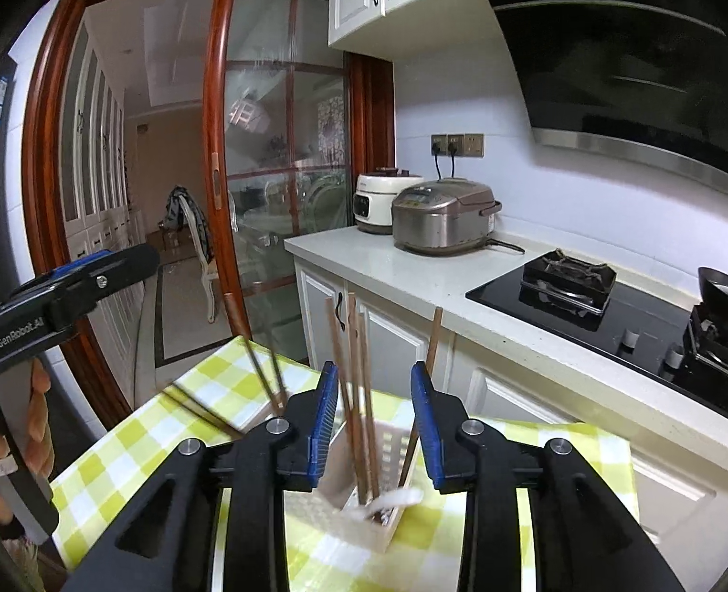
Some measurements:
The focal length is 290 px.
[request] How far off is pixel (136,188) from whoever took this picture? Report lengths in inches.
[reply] It's about 139.2 inches away.
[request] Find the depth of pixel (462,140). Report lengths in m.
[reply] I'd say 1.001 meters.
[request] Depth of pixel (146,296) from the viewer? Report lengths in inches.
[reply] 110.2 inches from the camera.
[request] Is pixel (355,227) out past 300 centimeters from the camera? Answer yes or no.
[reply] No
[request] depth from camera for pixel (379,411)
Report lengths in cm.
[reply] I'd estimate 43.6 centimeters.
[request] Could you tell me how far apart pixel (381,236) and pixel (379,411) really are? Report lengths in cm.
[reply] The distance is about 77.4 centimeters.
